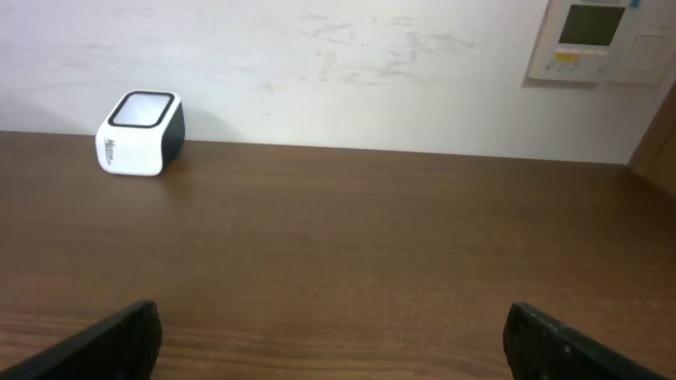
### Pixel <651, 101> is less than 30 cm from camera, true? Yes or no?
no

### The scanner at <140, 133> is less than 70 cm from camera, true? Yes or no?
yes

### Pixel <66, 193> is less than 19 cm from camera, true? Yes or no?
no

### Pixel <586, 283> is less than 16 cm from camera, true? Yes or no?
no

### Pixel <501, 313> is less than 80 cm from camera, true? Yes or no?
yes

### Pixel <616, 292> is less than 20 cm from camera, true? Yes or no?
no

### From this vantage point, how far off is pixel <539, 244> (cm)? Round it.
Close to 43 cm.

